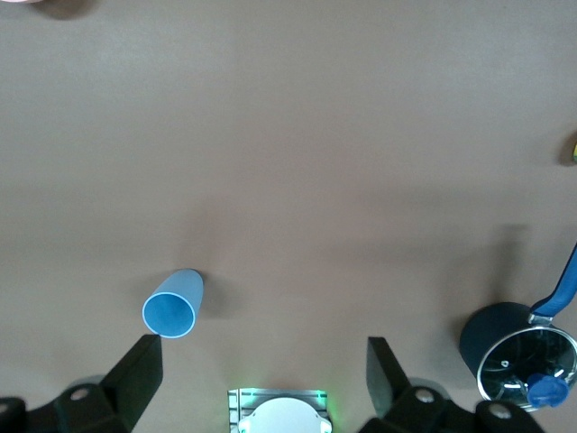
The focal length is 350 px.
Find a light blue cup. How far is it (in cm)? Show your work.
Location: (171, 308)
Opposite edges: (159, 286), (195, 321)
Size in pixels = sqrt((195 - 159)^2 + (321 - 286)^2) = 50 px
Actual size: about 7.6 cm
Distance from the camera = focal length * actual size / size in pixels = 350 * 7.6 / 50 = 53.2 cm
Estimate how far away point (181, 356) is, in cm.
66.3
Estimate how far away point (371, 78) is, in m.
0.51
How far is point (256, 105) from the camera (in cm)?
51.9
